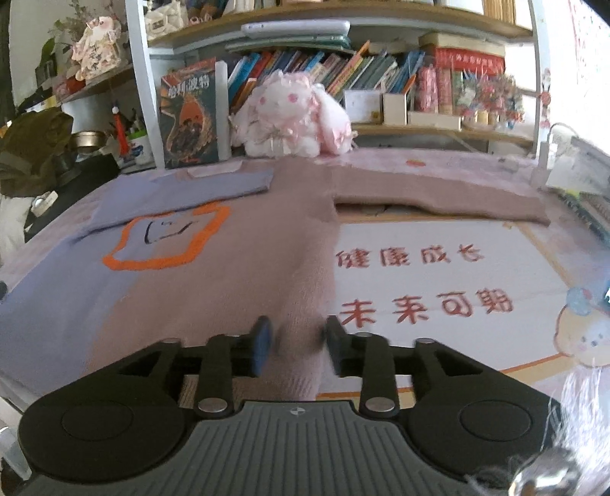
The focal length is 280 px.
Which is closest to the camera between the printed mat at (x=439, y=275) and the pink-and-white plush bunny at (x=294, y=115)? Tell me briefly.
The printed mat is nearer the lens.

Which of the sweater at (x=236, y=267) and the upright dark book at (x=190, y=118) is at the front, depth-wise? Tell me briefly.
I'd say the sweater.

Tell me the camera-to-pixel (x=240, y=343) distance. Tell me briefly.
About 9.0 cm.

